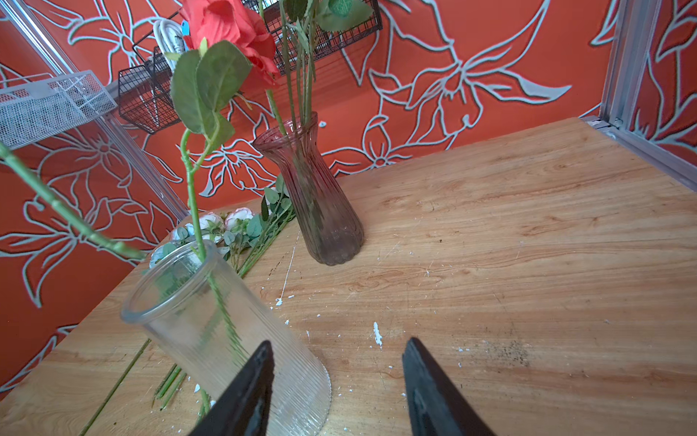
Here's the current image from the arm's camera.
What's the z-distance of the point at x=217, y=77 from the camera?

About 17.2 cm.

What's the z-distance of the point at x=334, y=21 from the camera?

About 23.5 cm.

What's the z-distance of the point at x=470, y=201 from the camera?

About 42.4 cm.

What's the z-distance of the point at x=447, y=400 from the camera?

About 6.7 cm.

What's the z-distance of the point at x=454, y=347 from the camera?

About 26.8 cm.

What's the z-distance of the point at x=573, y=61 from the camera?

About 46.8 cm.

